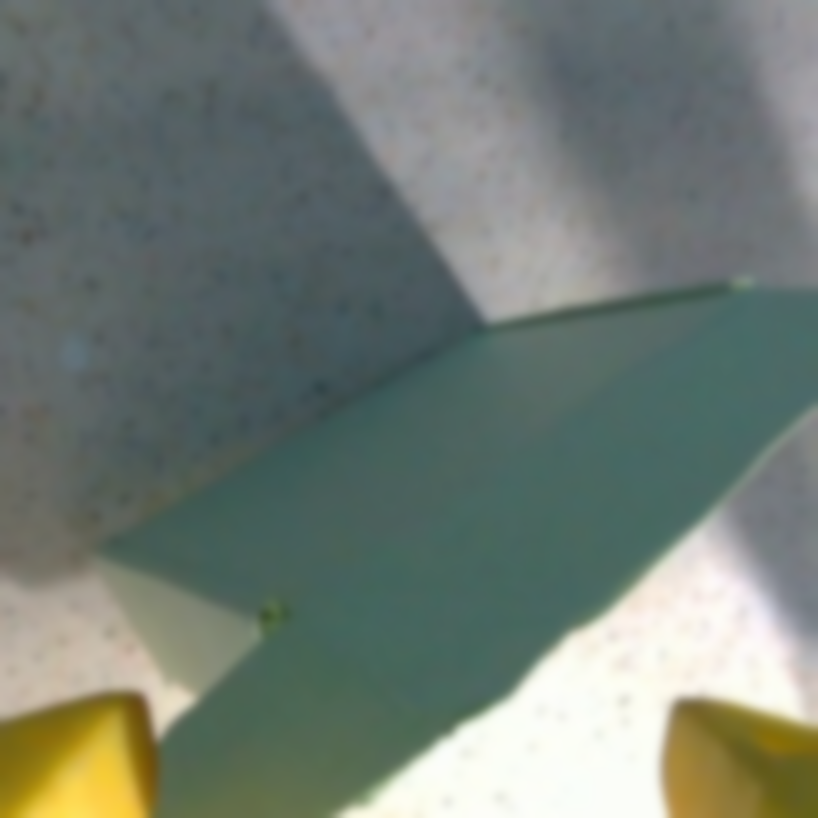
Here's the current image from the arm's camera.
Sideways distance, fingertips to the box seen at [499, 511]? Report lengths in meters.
right: 0.016 metres
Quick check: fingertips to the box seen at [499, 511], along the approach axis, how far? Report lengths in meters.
0.051 metres
